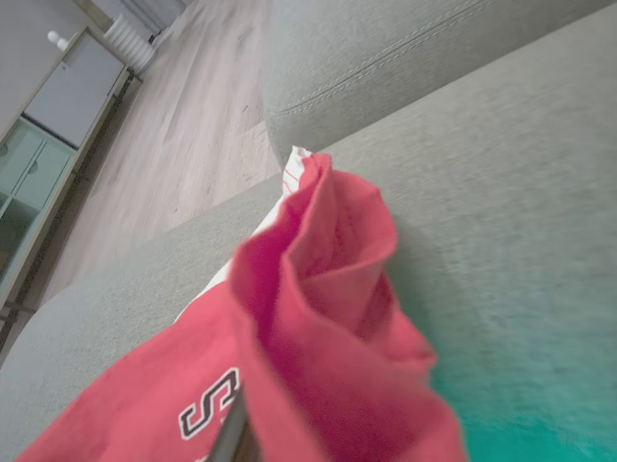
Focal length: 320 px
**Question:** Where along the depth axis is the surface at x=31, y=98, counting from the camera (centimetres)?
**Answer:** 176

**Question:** Where along the depth axis is the surface at x=81, y=119, counting from the camera (centimetres)?
**Answer:** 199

**Question:** Where along the depth axis is the surface at x=587, y=67, counting from the camera (centimetres)?
**Answer:** 12

**Question:** Where along the depth axis is the surface at x=524, y=244, counting from the camera (centimetres)?
**Answer:** 10

